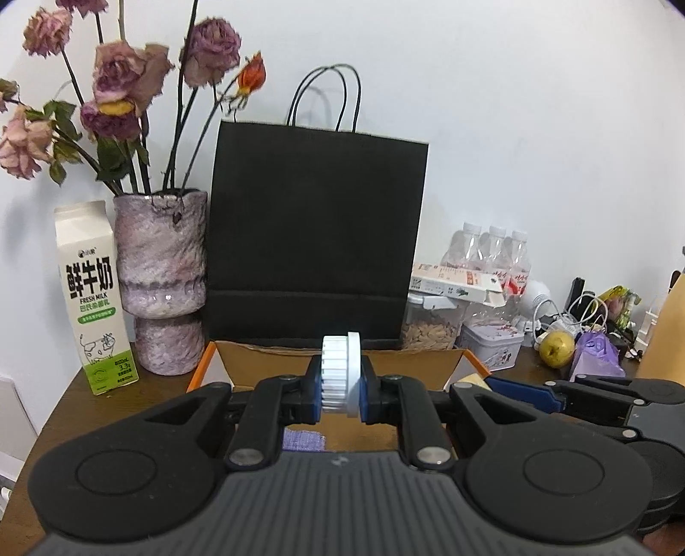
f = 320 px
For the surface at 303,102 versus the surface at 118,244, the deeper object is the surface at 303,102.
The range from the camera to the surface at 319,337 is 406 millimetres.
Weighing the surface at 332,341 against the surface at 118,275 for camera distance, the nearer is the surface at 332,341.
